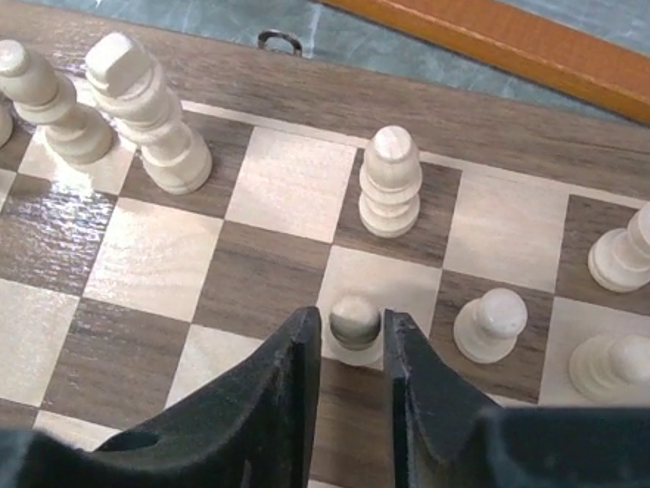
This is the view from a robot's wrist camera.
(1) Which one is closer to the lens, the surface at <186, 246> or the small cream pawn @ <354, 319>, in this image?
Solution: the small cream pawn @ <354, 319>
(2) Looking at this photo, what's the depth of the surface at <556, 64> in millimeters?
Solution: about 188mm
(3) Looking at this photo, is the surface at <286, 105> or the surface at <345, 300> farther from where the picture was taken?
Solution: the surface at <286, 105>
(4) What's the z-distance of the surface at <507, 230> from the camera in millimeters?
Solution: about 173mm
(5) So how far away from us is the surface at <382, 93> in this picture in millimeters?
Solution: about 189mm
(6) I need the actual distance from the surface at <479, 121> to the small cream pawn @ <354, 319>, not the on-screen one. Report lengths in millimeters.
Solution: about 75mm
